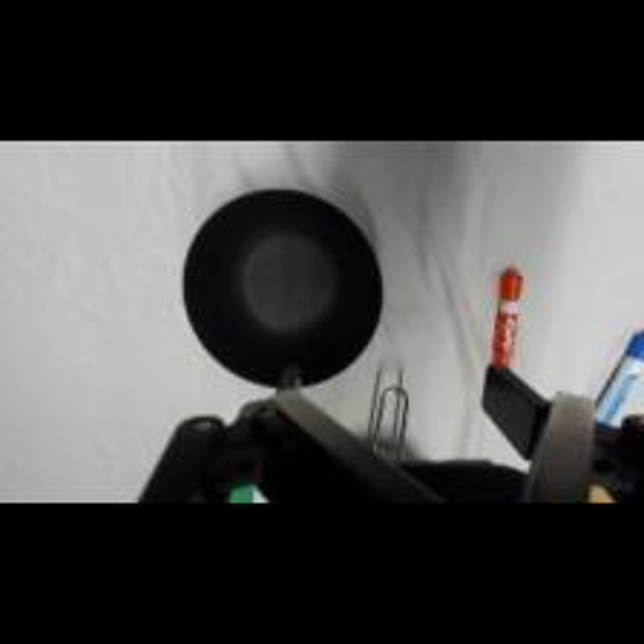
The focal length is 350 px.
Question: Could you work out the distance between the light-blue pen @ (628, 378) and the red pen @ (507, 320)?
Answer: 0.139 metres

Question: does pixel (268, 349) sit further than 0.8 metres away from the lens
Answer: No.

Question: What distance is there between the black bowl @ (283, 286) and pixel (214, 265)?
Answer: 0.070 metres

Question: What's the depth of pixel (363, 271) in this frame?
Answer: I'd estimate 0.325 metres.

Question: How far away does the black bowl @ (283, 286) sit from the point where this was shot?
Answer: It's roughly 0.358 metres from the lens.

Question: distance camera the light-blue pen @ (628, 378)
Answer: 0.355 metres from the camera.

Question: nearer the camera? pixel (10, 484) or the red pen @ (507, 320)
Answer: It looks like the red pen @ (507, 320) is nearer.

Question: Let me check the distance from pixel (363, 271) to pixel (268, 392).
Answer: Best guess: 0.177 metres.

